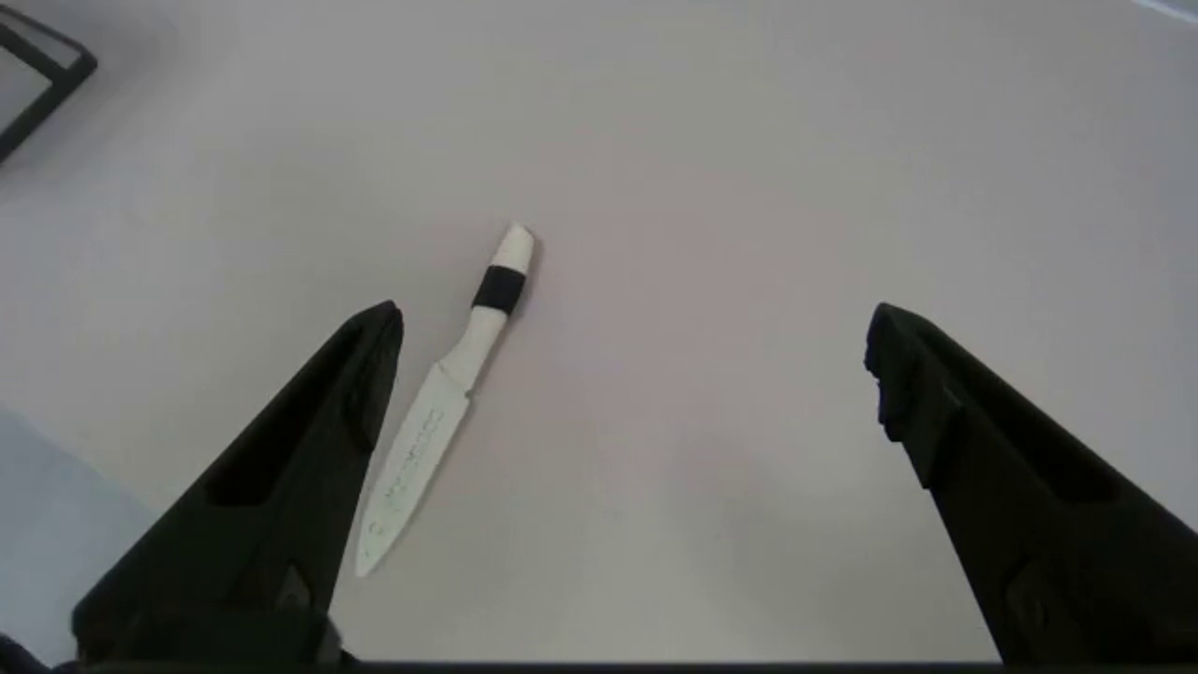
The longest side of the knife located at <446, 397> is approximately nineteen centimetres.
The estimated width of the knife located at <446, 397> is three centimetres.
